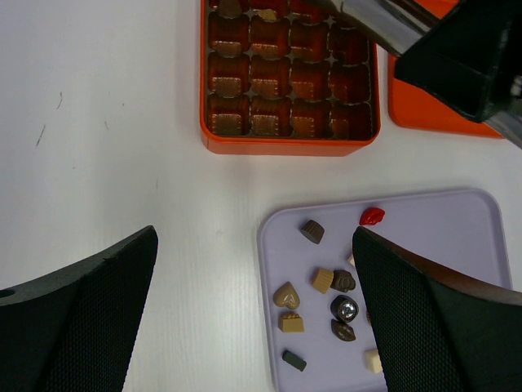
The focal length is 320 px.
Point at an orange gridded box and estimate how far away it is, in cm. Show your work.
Position in the image: (289, 75)
Edge pixels: (201, 77), (377, 77)
Apparent span = 377 - 201 = 176 px
Physical span: about 18.4 cm
Depth = focal length * physical span / apparent span = 320 * 18.4 / 176 = 33.5 cm
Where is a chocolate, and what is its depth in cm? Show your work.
Position in the image: (341, 330)
Edge pixels: (331, 325), (354, 337)
Apparent span = sqrt((354 - 331)^2 + (337 - 325)^2) = 26 px
Physical span: about 2.8 cm
Depth = focal length * physical span / apparent span = 320 * 2.8 / 26 = 34.5 cm
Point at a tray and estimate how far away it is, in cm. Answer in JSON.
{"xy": [452, 228], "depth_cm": 39.5}
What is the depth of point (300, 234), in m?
0.363
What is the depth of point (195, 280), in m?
0.342
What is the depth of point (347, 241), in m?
0.371
